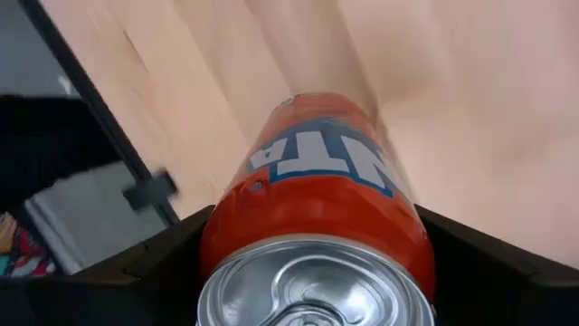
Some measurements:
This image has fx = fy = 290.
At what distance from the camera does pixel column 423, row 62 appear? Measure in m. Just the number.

0.167

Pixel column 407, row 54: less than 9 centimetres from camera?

nope

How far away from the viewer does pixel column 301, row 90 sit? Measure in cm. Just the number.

19.2

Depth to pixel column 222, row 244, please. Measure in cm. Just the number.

7.2

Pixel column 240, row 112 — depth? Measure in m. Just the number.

0.211

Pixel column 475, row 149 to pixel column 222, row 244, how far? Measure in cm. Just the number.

16.8

